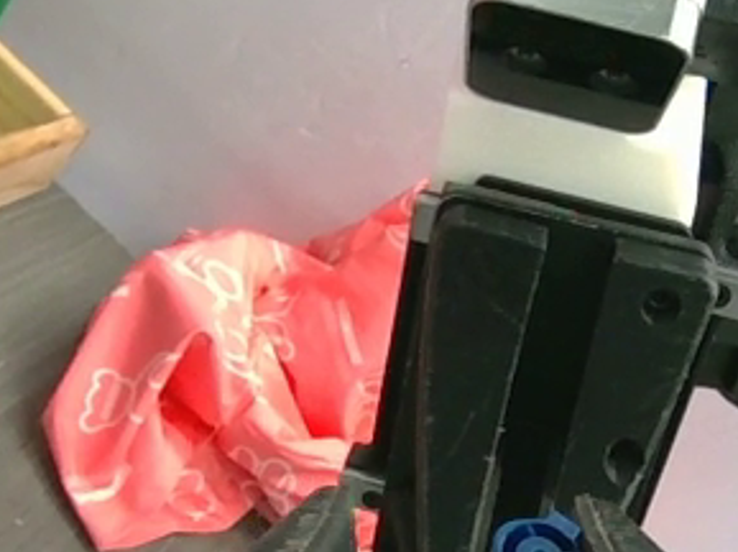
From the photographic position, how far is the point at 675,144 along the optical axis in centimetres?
21.6

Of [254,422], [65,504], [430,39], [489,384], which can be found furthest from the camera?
[430,39]

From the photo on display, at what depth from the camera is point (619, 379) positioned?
201 millimetres

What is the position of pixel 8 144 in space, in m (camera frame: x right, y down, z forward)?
(-0.196, -0.070, 0.584)

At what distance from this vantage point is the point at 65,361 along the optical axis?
22.43 inches

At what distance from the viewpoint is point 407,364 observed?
0.774ft

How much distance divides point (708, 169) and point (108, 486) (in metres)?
0.34

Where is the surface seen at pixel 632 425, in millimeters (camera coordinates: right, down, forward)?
(54, 31, 201)

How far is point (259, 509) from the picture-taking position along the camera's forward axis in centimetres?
58.2

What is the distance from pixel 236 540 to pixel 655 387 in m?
0.40

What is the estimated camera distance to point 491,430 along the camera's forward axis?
20.3 cm

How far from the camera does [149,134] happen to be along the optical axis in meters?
0.72

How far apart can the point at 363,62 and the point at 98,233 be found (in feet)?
0.68

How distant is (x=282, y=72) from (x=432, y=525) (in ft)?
1.74

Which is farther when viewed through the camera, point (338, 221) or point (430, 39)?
point (338, 221)

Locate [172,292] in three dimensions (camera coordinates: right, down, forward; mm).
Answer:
(-99, 10, 524)

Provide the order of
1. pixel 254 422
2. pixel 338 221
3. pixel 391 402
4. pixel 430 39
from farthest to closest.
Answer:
pixel 338 221
pixel 430 39
pixel 254 422
pixel 391 402

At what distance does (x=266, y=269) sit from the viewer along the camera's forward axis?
0.62 m

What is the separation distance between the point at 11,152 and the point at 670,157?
450mm

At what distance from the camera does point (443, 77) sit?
2.198 ft

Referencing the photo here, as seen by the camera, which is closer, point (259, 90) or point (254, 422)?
point (254, 422)

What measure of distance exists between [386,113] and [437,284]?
0.49 metres

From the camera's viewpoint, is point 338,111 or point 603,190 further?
point 338,111
